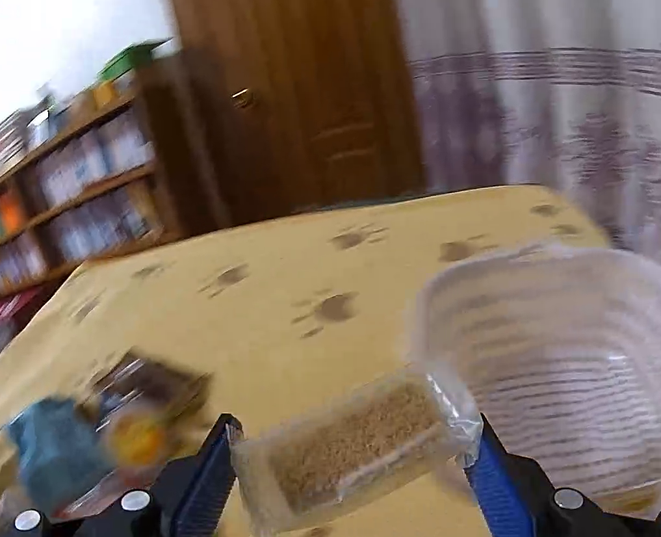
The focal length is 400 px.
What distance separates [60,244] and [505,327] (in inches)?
73.28

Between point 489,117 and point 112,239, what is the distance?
1423mm

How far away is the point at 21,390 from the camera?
0.351 meters

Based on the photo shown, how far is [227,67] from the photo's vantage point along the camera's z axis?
50.25 inches

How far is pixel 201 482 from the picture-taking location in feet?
0.239

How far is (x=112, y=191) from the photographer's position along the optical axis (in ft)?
4.475

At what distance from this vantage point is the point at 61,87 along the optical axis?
1.337 metres

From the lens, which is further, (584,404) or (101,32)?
(101,32)

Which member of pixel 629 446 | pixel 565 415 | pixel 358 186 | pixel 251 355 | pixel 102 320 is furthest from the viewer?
pixel 358 186

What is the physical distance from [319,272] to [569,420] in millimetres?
293

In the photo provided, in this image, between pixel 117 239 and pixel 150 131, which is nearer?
pixel 150 131

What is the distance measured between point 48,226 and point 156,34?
95.3cm

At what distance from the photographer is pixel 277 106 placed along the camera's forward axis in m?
1.328

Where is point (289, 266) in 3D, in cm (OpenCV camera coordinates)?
(-4.7, -0.2, 45.3)

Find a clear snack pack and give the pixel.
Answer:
[353,453]

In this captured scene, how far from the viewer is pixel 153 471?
0.730 ft

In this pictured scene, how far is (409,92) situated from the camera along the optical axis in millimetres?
1242

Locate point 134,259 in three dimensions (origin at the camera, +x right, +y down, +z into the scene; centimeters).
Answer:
(-32.9, -2.2, 61.2)

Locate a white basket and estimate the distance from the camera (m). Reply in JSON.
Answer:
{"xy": [581, 375], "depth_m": 0.215}
